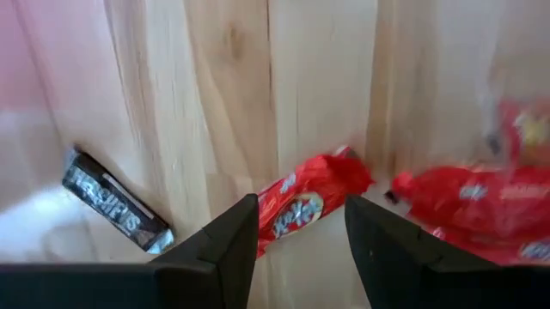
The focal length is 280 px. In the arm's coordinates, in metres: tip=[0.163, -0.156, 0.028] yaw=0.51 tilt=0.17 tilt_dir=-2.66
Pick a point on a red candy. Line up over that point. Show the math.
Red candy: at (309, 202)
Going straight down, the gripper lands at: (307, 181)
Gap right in the image ≈ 0.000 m
Gap up in the image ≈ -0.012 m
Image right, in the arm's axes = (cos(yaw), sin(yaw)) = (cos(0.51), sin(0.51)) = (0.873, 0.488)
Image up, in the arm's axes = (-sin(yaw), cos(yaw)) = (-0.488, 0.873)
Move = gap right × image right + gap up × image up = 0.000 × (0.873, 0.488) + (-0.012) × (-0.488, 0.873) = (0.006, -0.010) m
New position = tip + move = (0.163, -0.156) + (0.006, -0.010) = (0.169, -0.166) m
Length of the move = √(0.006² + (-0.010)²) = 0.012 m
Already lined up (within 0.02 m)? 0.012 < 0.02, so yes
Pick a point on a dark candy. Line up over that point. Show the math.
Dark candy: at (116, 202)
Going straight down, the gripper lands at: (307, 181)
Gap right in the image ≈ -0.119 m
Gap up in the image ≈ -0.029 m
Image right, in the arm's axes = (cos(yaw), sin(yaw)) = (cos(0.51), sin(0.51)) = (0.873, 0.488)
Image up, in the arm's axes = (-sin(yaw), cos(yaw)) = (-0.488, 0.873)
Move = gap right × image right + gap up × image up = -0.119 × (0.873, 0.488) + (-0.029) × (-0.488, 0.873) = (-0.090, -0.083) m
New position = tip + move = (0.163, -0.156) + (-0.090, -0.083) = (0.073, -0.239) m
Length of the move = √((-0.090)² + (-0.083)²) = 0.122 m
Already lined up (within 0.02 m)? 0.122 ≥ 0.02, so no
